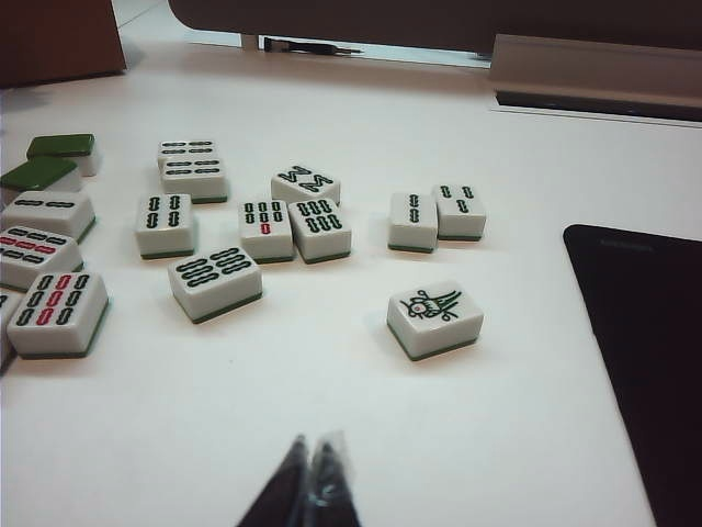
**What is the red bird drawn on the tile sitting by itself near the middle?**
The bird design on that tile is green and black rather than red.

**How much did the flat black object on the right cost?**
The photo can't show what it cost, so I can't tell.

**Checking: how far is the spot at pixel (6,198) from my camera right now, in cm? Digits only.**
34.2

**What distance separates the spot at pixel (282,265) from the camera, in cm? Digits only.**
32.6

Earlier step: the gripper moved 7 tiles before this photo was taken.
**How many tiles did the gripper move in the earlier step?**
7 tiles

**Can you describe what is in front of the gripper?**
White tiles with green backs and printed markings, which look like mahjong tiles, are spread over a white surface. Most are grouped on the left and in the middle, and a flat black object lies on the right. The dark tips of the gripper show at the bottom.

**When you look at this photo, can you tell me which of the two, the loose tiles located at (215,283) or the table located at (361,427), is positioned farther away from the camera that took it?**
loose tiles

